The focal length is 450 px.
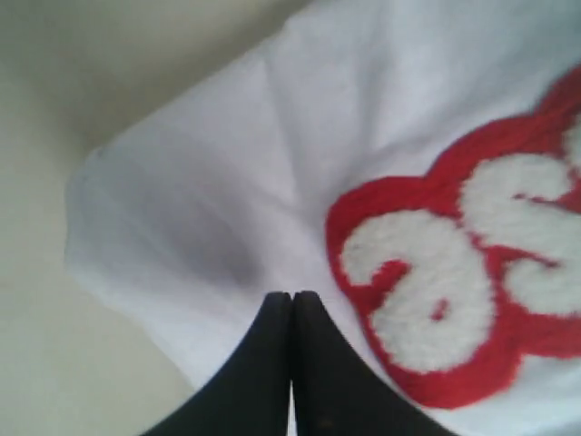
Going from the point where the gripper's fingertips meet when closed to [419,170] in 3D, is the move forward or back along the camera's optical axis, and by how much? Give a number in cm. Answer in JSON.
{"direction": "forward", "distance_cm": 4.9}

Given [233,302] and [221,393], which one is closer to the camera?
[221,393]

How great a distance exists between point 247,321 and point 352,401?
0.390ft

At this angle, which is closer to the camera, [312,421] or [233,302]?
[312,421]

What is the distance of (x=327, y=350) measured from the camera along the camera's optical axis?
86 mm

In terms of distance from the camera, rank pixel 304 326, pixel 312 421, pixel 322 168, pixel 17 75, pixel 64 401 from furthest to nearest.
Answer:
pixel 17 75, pixel 64 401, pixel 322 168, pixel 304 326, pixel 312 421

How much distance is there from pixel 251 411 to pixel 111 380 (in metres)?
0.169

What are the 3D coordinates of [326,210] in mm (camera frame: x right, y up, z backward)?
(15, -4, -181)

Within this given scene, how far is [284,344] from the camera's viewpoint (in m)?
0.090

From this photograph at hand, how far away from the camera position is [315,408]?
0.223 feet

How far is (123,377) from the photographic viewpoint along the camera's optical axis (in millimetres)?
206

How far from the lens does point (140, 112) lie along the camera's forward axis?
0.215 m

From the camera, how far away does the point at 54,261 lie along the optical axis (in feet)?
0.750

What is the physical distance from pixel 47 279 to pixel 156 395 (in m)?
0.085

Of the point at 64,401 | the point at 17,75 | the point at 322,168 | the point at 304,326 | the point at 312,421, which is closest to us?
the point at 312,421

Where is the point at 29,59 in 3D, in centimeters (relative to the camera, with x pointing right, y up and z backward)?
(-13.9, 7.6, -24.3)

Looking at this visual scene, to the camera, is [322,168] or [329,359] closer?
[329,359]

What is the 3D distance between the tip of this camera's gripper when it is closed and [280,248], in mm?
64

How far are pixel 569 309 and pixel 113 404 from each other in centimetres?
19.0

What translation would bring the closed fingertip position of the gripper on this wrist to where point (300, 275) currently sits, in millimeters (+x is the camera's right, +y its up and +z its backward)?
(3, 3, -59)

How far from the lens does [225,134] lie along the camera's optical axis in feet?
0.632

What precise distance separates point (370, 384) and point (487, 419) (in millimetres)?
104

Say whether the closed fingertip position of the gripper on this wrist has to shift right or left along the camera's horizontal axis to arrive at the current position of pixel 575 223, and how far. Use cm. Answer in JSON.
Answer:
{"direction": "right", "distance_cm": 9.3}

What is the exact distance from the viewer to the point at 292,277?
180 mm

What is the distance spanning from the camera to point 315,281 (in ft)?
0.582

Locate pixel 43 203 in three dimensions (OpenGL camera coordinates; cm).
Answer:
(-12.9, -0.1, -23.7)
